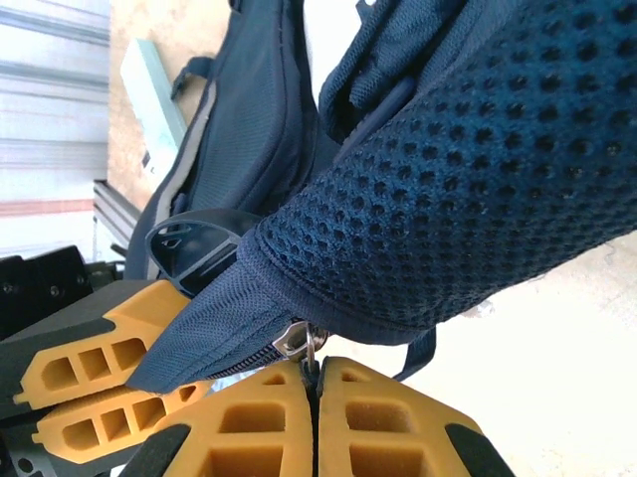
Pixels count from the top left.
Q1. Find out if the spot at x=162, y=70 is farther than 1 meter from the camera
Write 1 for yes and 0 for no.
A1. 0

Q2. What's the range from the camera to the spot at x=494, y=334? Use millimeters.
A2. 245 millimeters

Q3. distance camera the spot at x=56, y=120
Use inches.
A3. 25.5 inches

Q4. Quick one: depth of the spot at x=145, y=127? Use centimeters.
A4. 50.1 centimeters

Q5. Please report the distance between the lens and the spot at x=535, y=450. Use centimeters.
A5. 23.8 centimeters

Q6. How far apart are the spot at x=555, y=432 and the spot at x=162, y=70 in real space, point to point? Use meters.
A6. 0.542 meters

